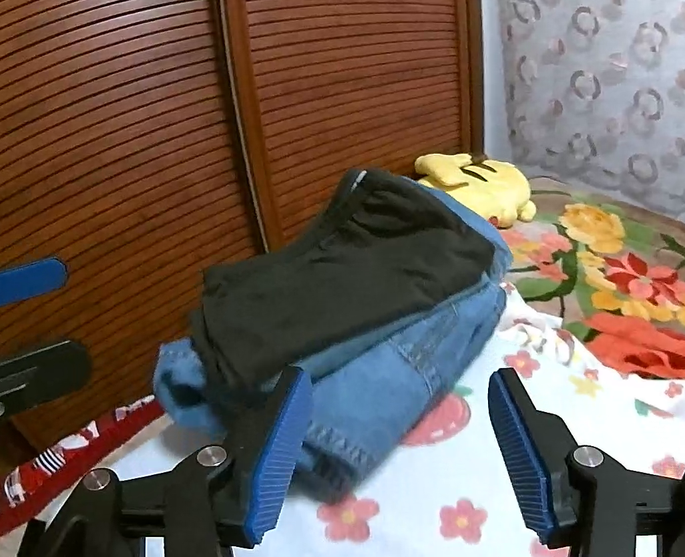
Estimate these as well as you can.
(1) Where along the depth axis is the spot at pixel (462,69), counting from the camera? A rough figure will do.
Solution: Approx. 111 cm.
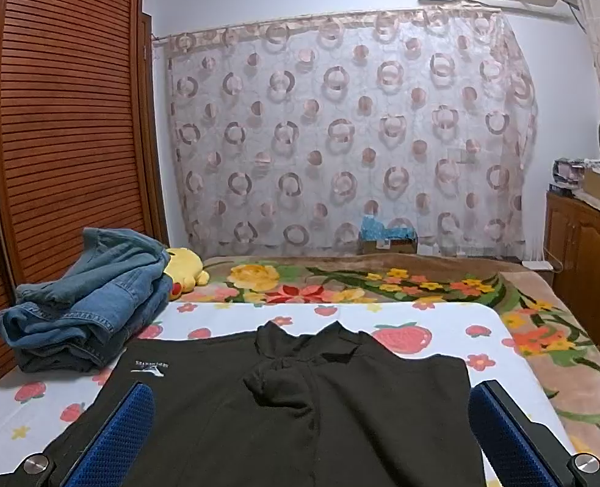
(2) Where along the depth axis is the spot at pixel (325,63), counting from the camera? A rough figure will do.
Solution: Approx. 151 cm.
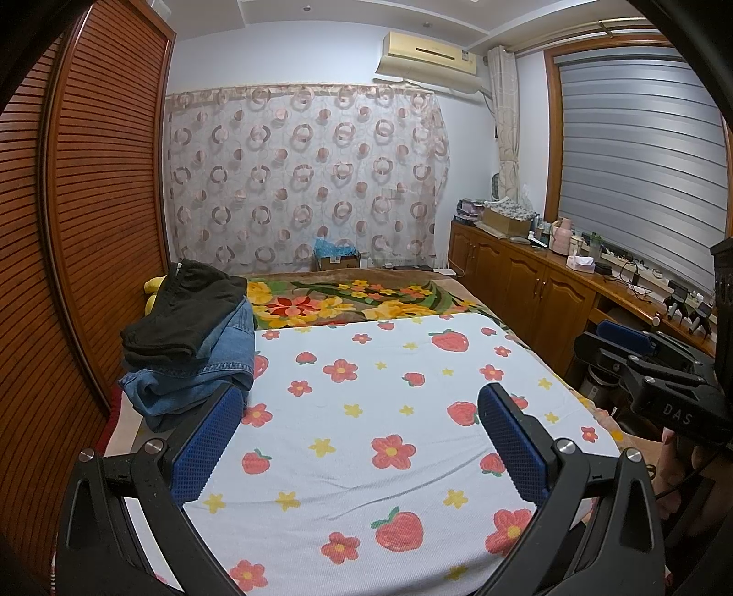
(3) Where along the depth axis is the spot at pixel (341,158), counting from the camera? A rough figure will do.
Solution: Approx. 169 cm.
